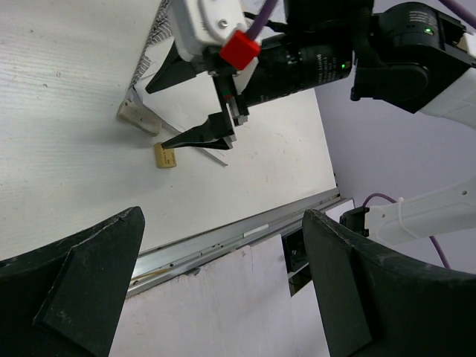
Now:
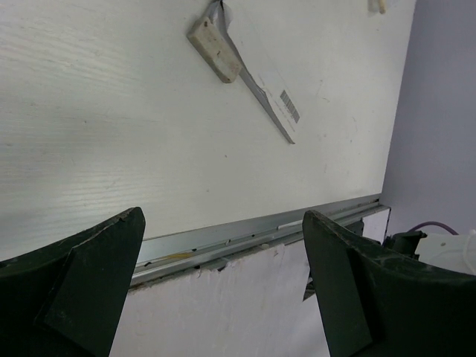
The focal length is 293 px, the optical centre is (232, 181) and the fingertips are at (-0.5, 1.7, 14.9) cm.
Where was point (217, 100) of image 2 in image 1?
[151, 149]
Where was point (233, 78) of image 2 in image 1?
[158, 131]
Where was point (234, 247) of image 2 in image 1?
[206, 257]
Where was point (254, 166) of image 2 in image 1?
[198, 189]
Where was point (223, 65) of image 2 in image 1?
[147, 125]
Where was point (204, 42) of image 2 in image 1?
[128, 115]
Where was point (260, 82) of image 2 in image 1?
[181, 128]
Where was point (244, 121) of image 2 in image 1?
[177, 158]
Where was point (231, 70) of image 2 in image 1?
[154, 126]
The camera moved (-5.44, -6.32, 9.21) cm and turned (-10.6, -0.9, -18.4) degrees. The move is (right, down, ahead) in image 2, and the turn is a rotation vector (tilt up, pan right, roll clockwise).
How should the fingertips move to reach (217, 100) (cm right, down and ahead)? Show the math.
Same point in image 1: (151, 149)
Lens distortion: small
Corrected for the turn = (151, 149) rotated by (10.6, 0.9, 18.4) degrees = (176, 69)
Parallax in x = 176 - 217 = -41 px
Pixels from centre = 176 - 232 = -56 px
Depth = (focal length * move right - pixels from centre * move ahead) / parallax = (293 * (-5.44) - (-56) * 9.21) / (-41) = (-1593.92 - (-515.76)) / (-41) = -1078.16 / (-41) = 26.3 cm
Right of the camera = (x - centre x) * depth / focal length = (217 - 232) * 26.3 / 293 = -1.3 cm
Down from the camera = (y - centre y) * depth / focal length = (100 - 181) * 26.3 / 293 = -7.3 cm
From the fingertips = (right, down, depth) - fingertips = (-1.3, -7.3, 26.3) - (-0.5, 1.7, 14.9) = (-0.8, -9.0, 11.4) cm
Would the fingertips close on that exact spot? no
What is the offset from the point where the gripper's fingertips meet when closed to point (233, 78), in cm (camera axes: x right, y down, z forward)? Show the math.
Same point in image 1: (158, 131)
Lens distortion: small
Corrected for the turn = (158, 131) rotated by (10.6, 0.9, 18.4) degrees = (188, 52)
Parallax in x = 188 - 233 = -45 px
Pixels from centre = 188 - 232 = -44 px
Depth = (focal length * move right - pixels from centre * move ahead) / parallax = (293 * (-5.44) - (-44) * 9.21) / (-45) = (-1593.92 - (-405.24)) / (-45) = -1188.68 / (-45) = 26.4 cm
Right of the camera = (x - centre x) * depth / focal length = (233 - 232) * 26.4 / 293 = 0.1 cm
Down from the camera = (y - centre y) * depth / focal length = (78 - 181) * 26.4 / 293 = -9.3 cm
From the fingertips = (right, down, depth) - fingertips = (0.1, -9.3, 26.4) - (-0.5, 1.7, 14.9) = (0.6, -11.0, 11.5) cm
Would the fingertips close on that exact spot? no
